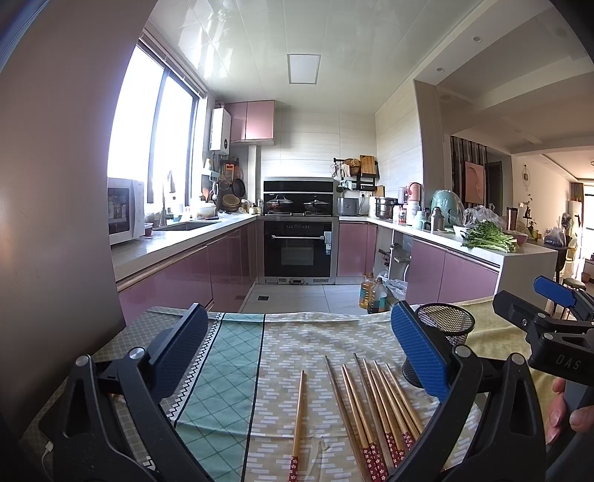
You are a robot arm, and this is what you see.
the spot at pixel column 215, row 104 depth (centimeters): 225
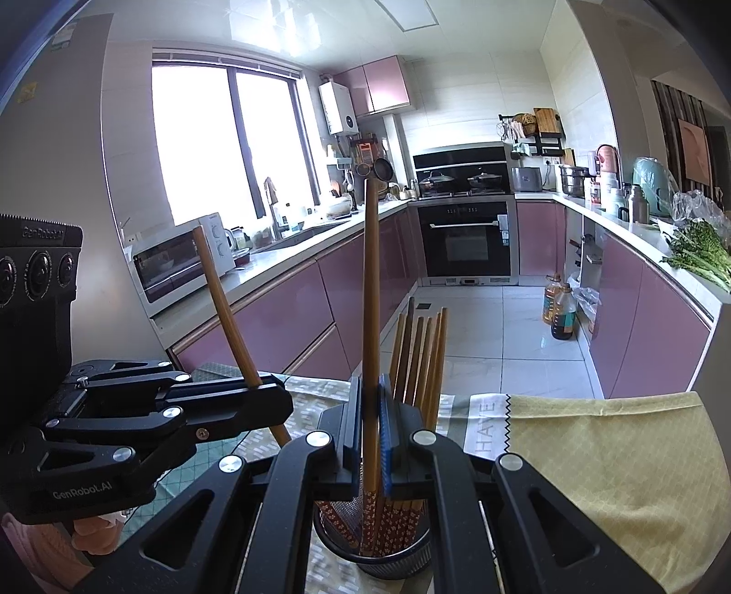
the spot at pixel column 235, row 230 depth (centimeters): 137
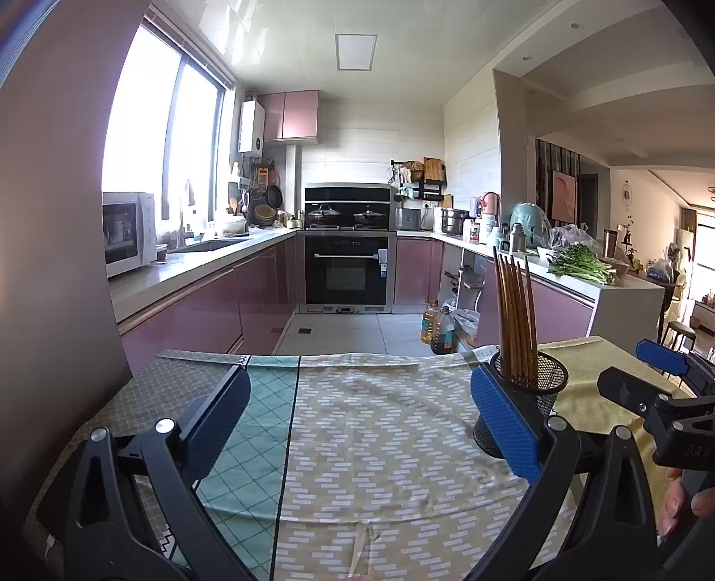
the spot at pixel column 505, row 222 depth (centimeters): 173
